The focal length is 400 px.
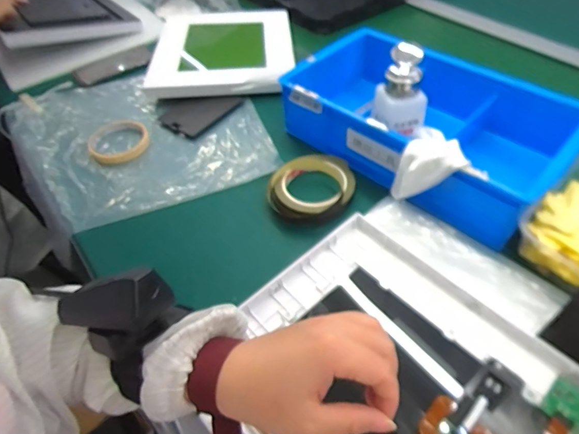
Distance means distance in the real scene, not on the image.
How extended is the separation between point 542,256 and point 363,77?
390 mm

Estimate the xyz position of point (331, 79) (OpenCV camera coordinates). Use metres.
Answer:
(0.066, -0.215, 0.622)

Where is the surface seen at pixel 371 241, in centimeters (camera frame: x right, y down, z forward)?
(9.0, 2.7, 43.6)

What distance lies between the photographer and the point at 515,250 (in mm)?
428

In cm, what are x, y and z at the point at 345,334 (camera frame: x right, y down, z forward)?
(3.3, 6.9, 23.4)

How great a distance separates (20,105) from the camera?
68.0 centimetres

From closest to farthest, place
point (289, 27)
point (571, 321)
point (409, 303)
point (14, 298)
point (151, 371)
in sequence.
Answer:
point (151, 371) < point (14, 298) < point (571, 321) < point (409, 303) < point (289, 27)

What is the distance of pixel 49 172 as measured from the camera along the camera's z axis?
560mm

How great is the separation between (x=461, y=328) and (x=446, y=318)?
1.5cm

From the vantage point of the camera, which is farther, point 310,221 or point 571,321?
point 310,221

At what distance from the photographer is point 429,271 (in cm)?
40.5

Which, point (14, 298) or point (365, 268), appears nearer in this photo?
point (14, 298)

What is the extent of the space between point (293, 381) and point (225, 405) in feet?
0.142

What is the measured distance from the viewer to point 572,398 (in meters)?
0.320

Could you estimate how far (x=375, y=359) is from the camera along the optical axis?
0.230 m

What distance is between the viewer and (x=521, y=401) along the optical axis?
322 millimetres

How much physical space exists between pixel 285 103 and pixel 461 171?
10.38 inches

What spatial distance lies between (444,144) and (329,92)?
10.37 inches

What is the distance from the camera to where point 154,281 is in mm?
239

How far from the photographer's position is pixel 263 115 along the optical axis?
627 mm

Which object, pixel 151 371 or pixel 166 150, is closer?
pixel 151 371

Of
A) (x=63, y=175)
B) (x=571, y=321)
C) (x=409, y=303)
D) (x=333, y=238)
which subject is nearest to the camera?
(x=571, y=321)

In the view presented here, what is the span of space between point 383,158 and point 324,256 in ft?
0.481
